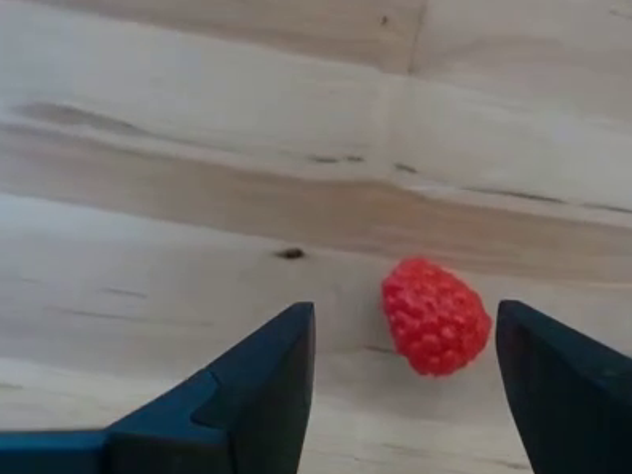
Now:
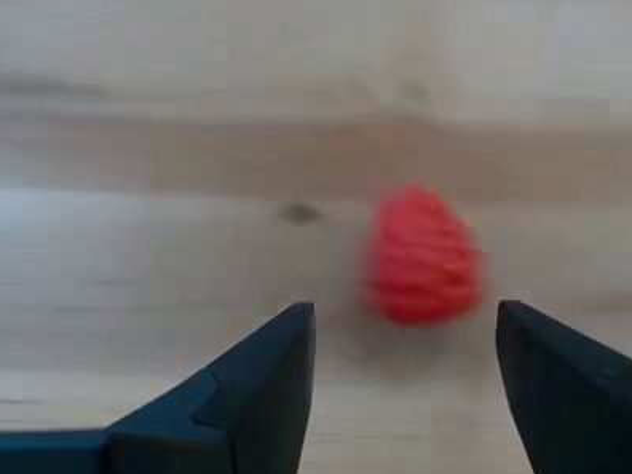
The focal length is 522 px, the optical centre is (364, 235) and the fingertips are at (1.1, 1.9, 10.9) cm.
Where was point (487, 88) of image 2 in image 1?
[465, 170]
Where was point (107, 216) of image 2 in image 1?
[121, 234]
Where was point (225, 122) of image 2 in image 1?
[237, 166]
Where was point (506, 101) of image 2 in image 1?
[479, 183]
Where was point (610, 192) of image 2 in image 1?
[554, 271]
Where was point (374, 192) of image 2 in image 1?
[358, 245]
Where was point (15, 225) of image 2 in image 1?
[34, 231]
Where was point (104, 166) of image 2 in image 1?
[123, 190]
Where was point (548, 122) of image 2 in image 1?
[511, 205]
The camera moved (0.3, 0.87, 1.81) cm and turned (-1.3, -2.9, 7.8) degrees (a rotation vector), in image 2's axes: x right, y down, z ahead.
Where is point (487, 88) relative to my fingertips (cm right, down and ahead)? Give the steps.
Same point in image 1: (465, 170)
Lens distortion: small
Corrected for the turn = (465, 170) rotated by (1.3, 2.9, -7.8) degrees = (482, 142)
Parallax in y = 142 - 88 = 54 px
Pixels from centre = 142 - 235 = -93 px
Depth = (focal length × move down - pixels from centre × move ahead) / parallax = (522 × 0.87 - (-93) × 1.81) / 54 = (454.14 - (-168.33)) / 54 = 622.47 / 54 = 11.5 cm
Right of the camera = (x - centre x) × depth / focal length = (487 - 364) × 11.5 / 522 = 2.7 cm
Down from the camera = (y - centre y) × depth / focal length = (88 - 235) × 11.5 / 522 = -3.2 cm
Offset = (right, down, depth) - fingertips = (2.7, -3.2, 11.5) - (1.1, 1.9, 10.9) = (1.6, -5.1, 0.6) cm
If I closed now, would that point be between the fingertips? no
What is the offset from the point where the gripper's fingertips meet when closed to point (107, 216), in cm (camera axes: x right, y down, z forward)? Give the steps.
Same point in image 1: (121, 234)
Lens distortion: small
Corrected for the turn = (121, 234) rotated by (1.3, 2.9, -7.8) degrees = (154, 253)
Parallax in x = 154 - 107 = 47 px
Pixels from centre = 154 - 364 = -210 px
Depth = (focal length × move right - pixels from centre × move ahead) / parallax = (522 × 0.3 - (-210) × 1.81) / 47 = (156.6 - (-380.1)) / 47 = 536.7 / 47 = 11.4 cm
Right of the camera = (x - centre x) × depth / focal length = (107 - 364) × 11.4 / 522 = -5.6 cm
Down from the camera = (y - centre y) × depth / focal length = (216 - 235) × 11.4 / 522 = -0.4 cm
Offset = (right, down, depth) - fingertips = (-5.6, -0.4, 11.4) - (1.1, 1.9, 10.9) = (-6.7, -2.3, 0.5) cm
If I closed now, would that point be between the fingertips? no
